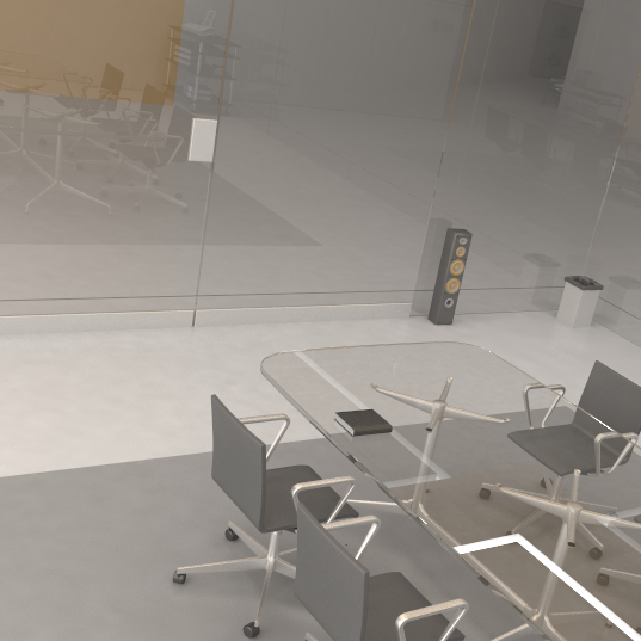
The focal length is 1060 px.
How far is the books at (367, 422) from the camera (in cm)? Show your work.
Endpoints: (336, 414), (392, 428)
Real span ≈ 23.6 cm
Apparent span = √((392 - 336)² + (428 - 414)²) = 58 px
Depth = focal length · real span / apparent span = 1060 · 23.6 / 58 = 431.3 cm
